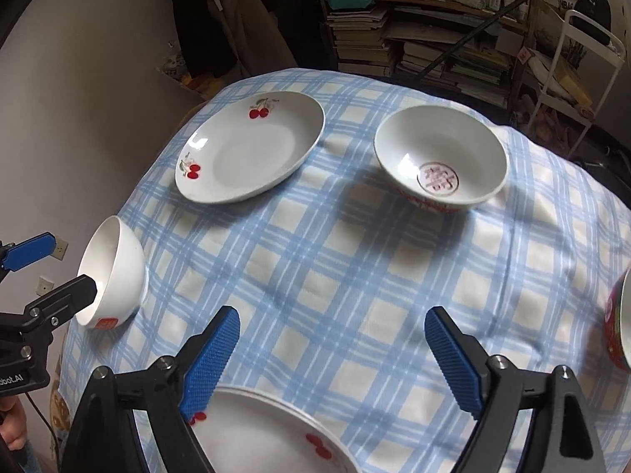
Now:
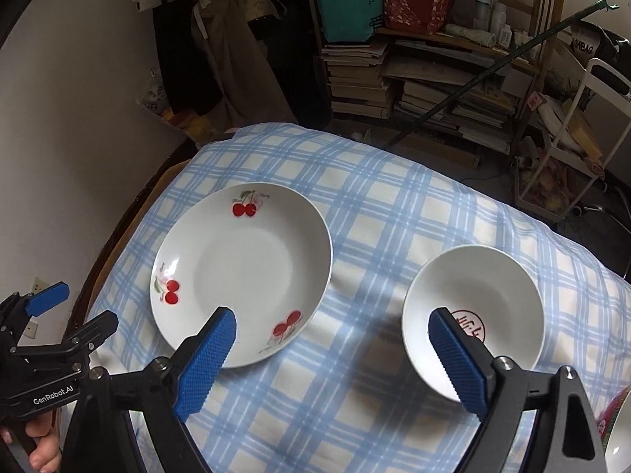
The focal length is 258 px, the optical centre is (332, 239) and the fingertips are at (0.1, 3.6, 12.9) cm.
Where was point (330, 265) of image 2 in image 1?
[321, 132]
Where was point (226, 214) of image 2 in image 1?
[243, 118]
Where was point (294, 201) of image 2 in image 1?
[299, 100]
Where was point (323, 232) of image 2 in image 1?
[320, 114]
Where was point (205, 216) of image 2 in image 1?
[226, 121]
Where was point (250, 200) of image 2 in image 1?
[264, 105]
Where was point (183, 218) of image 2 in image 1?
[208, 122]
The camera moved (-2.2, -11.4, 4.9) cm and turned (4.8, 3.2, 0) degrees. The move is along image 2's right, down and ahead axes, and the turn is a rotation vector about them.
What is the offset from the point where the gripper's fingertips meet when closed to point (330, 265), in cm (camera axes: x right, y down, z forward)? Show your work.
In image 1: (321, 132)
Lens distortion: too large to triangulate
Estimated depth ≈ 20.1 cm
Right of the camera = (x - centre x) × depth / focal length = (330 - 332) × 20.1 / 258 = -0.2 cm
Down from the camera = (y - centre y) × depth / focal length = (265 - 239) × 20.1 / 258 = 2.0 cm
Offset = (right, down, depth) - fingertips = (-0.2, 2.0, 20.1) - (0.1, 3.6, 12.9) = (-0.3, -1.6, 7.2) cm
Is that point where the fingertips would close? no
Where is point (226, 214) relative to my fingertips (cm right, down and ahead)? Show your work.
In image 1: (243, 118)
Lens distortion: too large to triangulate
Estimated depth ≈ 27.0 cm
Right of the camera ≈ -11.9 cm
Down from the camera ≈ -2.8 cm
Offset = (right, down, depth) - fingertips = (-11.9, -2.8, 27.0) - (0.1, 3.6, 12.9) = (-12.0, -6.4, 14.1) cm
Is that point where the fingertips would close? no
